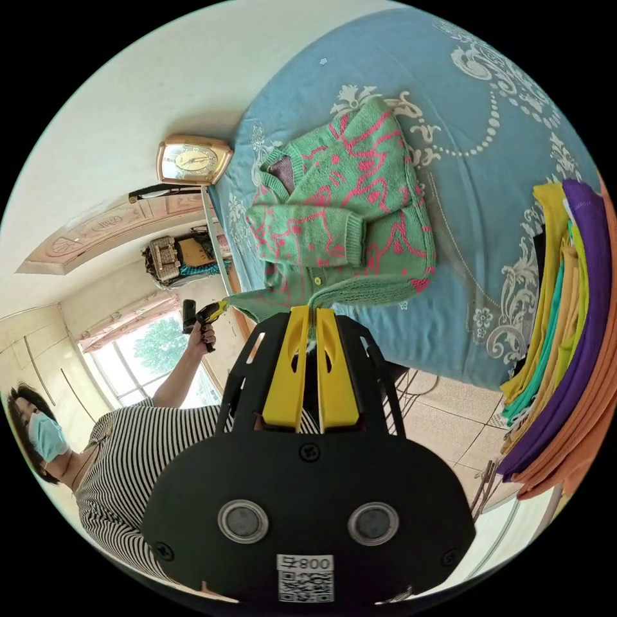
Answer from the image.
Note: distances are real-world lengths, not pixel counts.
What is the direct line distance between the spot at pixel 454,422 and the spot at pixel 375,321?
about 55 in

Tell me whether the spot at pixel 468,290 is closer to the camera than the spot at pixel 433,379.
yes

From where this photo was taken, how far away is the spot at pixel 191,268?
about 104 in

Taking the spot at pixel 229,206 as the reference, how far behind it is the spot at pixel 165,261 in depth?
about 46 in

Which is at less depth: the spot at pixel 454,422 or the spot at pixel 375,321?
the spot at pixel 375,321

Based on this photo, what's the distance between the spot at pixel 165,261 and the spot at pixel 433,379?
about 140 in

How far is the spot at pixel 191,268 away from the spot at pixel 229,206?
about 88 in

